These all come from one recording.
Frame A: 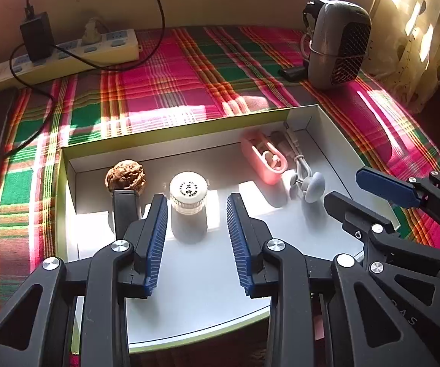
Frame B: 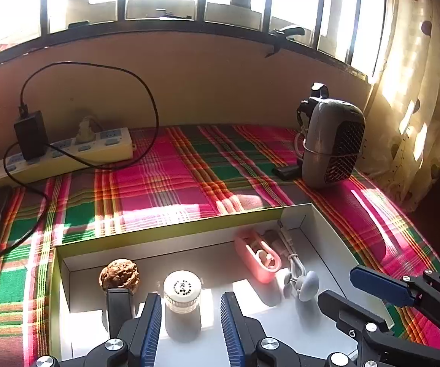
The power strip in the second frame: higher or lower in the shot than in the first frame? lower
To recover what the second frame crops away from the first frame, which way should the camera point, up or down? down
